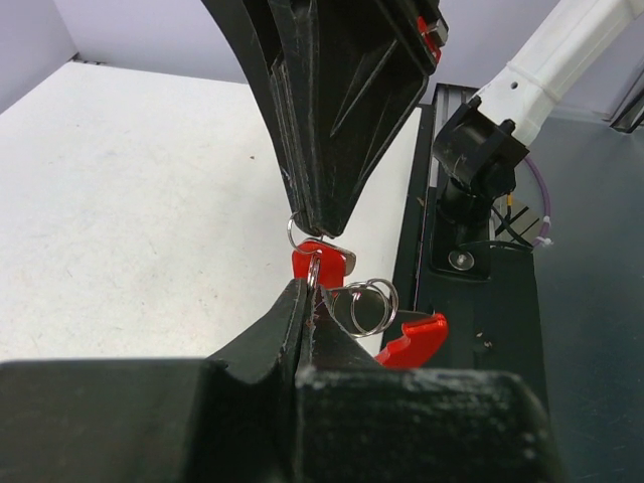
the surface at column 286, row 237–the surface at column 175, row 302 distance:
15.1cm.
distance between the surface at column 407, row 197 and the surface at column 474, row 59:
30.0cm.
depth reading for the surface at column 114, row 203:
53.8cm.
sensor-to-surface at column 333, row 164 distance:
15.0cm.
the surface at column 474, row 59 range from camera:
65.4cm.
